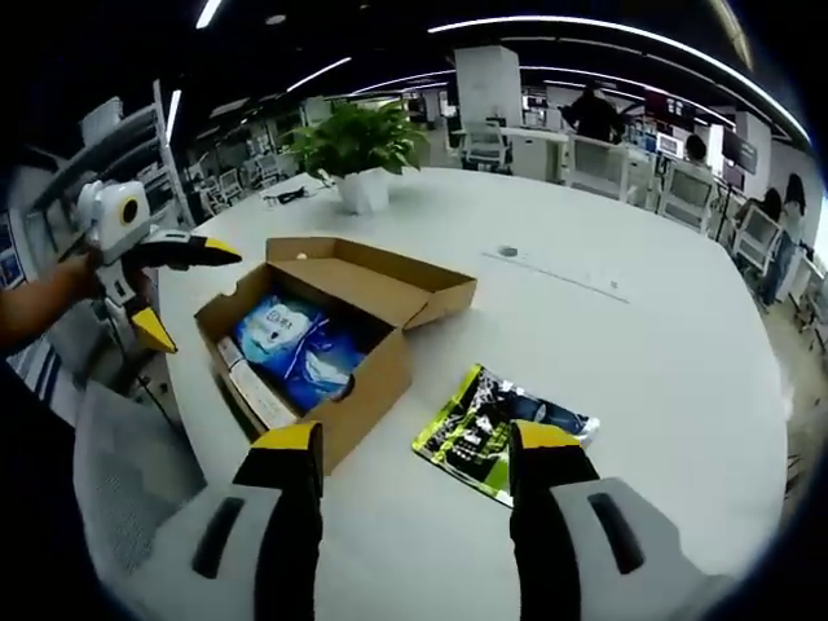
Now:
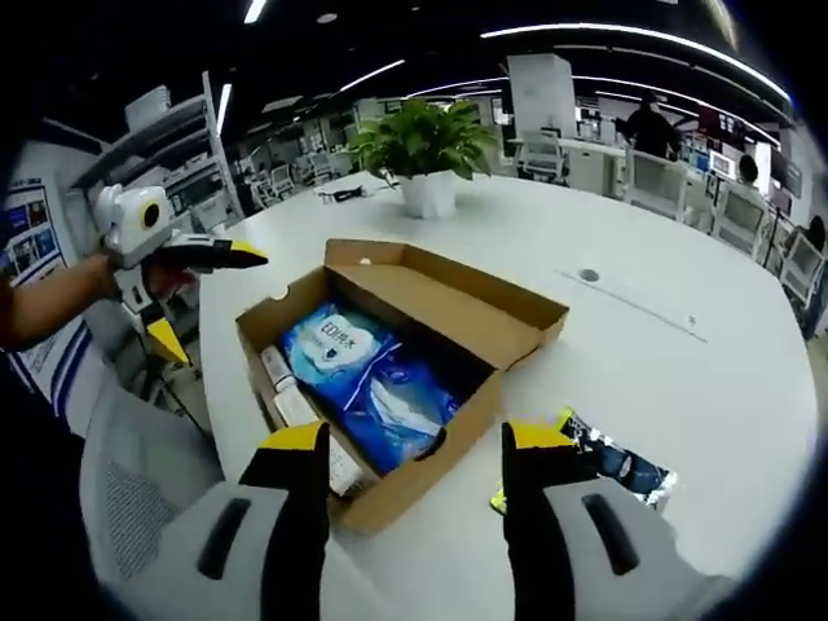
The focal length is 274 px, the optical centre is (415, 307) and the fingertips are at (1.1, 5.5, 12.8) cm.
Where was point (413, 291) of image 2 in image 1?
[337, 276]
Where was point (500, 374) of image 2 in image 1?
[400, 333]
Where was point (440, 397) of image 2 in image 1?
[357, 357]
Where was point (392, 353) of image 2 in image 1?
[321, 329]
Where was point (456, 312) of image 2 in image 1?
[374, 291]
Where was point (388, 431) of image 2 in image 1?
[318, 389]
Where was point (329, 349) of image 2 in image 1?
[272, 333]
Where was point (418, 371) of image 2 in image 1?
[341, 340]
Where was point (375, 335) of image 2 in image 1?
[308, 316]
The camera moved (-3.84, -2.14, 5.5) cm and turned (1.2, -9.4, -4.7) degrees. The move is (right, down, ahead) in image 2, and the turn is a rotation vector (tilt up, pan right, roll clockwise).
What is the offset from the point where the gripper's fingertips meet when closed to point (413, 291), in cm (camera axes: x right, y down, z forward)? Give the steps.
Same point in image 1: (337, 276)
Lens distortion: too large to triangulate
Depth: about 34.8 cm
Right of the camera = (x - centre x) * depth / focal length = (413 - 415) * 34.8 / 274 = -0.3 cm
Down from the camera = (y - centre y) * depth / focal length = (291 - 307) * 34.8 / 274 = -2.0 cm
From the fingertips = (right, down, depth) - fingertips = (-0.3, -2.0, 34.8) - (1.1, 5.5, 12.8) = (-1.4, -7.5, 22.0) cm
Is that point where the fingertips would close? no
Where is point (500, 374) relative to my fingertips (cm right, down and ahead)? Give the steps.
Same point in image 1: (400, 333)
Lens distortion: too large to triangulate
Depth: about 19.1 cm
Right of the camera: about 6.3 cm
Down from the camera: about 5.0 cm
From the fingertips = (right, down, depth) - fingertips = (6.3, 5.0, 19.1) - (1.1, 5.5, 12.8) = (5.2, -0.5, 6.3) cm
Is that point where the fingertips would close? no
